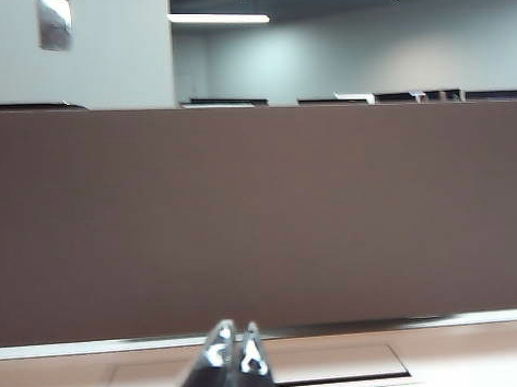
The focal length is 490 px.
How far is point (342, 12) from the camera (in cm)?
416.0
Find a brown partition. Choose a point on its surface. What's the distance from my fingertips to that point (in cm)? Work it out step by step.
Where the fingertips would meet: pixel (238, 344), depth ≈ 9.5 cm
Brown partition: pixel (278, 215), depth ≈ 71.3 cm
Forward = object depth − fingertip depth = 71.3 − 9.5 = 61.8 cm
Right of the fingertips ≈ -0.3 cm
Down from the fingertips ≈ 6.3 cm
Straight-line distance = √(forward² + right² + down²) = √(61.8² + (-0.3)² + 6.3²) = 62.1 cm
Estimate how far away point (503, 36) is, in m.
3.900
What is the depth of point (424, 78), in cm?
404.4
